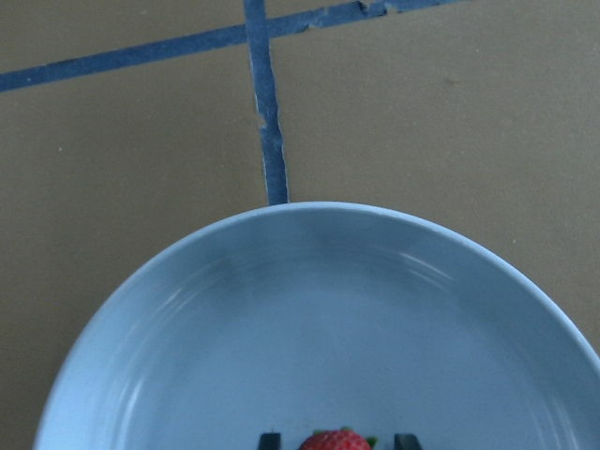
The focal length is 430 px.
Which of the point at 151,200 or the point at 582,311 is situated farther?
the point at 151,200

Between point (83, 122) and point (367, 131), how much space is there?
0.131 metres

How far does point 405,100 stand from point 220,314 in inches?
4.61

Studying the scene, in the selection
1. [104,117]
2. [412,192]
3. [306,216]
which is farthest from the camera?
[104,117]

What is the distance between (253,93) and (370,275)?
3.76 inches

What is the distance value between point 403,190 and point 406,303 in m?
0.046

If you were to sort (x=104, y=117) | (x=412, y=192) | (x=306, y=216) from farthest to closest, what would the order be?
(x=104, y=117) > (x=412, y=192) > (x=306, y=216)

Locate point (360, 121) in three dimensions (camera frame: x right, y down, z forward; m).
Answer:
(0.025, -0.044, 0.185)

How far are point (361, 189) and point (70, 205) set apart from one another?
129 millimetres

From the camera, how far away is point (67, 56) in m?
0.208

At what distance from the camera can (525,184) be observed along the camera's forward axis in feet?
0.565

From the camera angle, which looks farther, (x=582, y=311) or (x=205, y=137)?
(x=205, y=137)

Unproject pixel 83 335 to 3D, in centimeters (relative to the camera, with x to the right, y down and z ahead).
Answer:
(-7.8, 4.0, 15.5)

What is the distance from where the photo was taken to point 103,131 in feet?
0.653

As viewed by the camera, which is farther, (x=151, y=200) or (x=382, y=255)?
(x=151, y=200)

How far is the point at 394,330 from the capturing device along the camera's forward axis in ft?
0.538

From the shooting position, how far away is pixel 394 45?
0.189m

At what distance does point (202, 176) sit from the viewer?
189mm

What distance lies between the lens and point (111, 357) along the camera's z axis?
162mm

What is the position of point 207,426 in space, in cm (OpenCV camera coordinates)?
(-3.6, 7.8, 16.7)

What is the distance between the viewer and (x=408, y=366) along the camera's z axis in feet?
0.530

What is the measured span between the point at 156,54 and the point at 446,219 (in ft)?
0.495

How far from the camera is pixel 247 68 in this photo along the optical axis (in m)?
0.196
